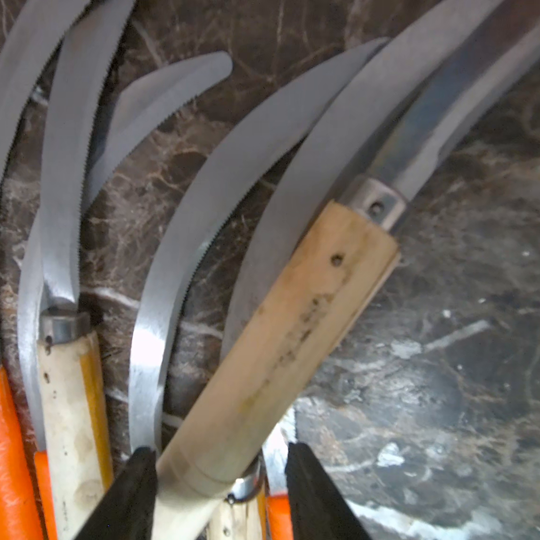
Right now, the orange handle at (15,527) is 13.0 cm from the gripper tips.
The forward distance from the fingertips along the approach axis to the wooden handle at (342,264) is 0.8 cm.
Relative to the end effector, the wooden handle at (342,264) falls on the right.
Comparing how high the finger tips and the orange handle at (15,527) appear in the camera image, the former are higher.
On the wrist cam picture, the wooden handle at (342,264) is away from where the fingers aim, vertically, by 5.7 cm up.
